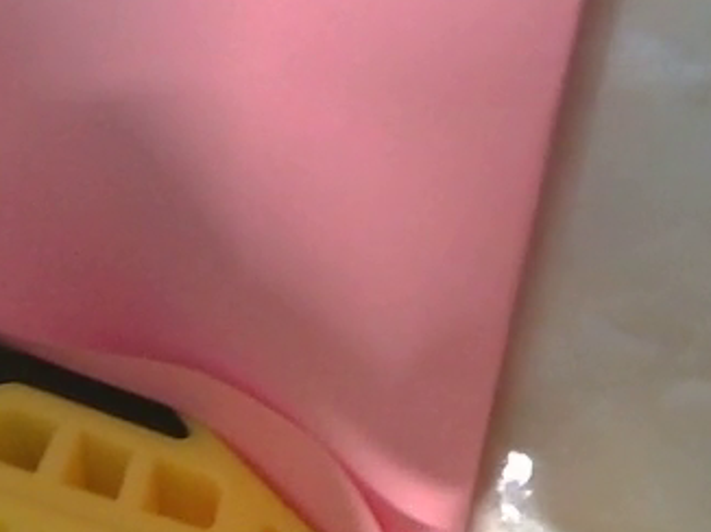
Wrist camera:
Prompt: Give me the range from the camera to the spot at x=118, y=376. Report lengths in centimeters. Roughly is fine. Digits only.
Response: 13

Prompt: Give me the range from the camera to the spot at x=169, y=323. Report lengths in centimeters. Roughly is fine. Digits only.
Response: 13

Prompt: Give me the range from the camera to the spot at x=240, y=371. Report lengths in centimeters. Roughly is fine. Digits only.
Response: 12

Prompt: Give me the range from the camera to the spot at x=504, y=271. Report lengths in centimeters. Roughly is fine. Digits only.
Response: 9

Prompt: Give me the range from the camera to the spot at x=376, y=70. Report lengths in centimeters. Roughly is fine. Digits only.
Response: 10

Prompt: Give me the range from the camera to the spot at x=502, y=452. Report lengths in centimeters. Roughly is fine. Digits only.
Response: 10

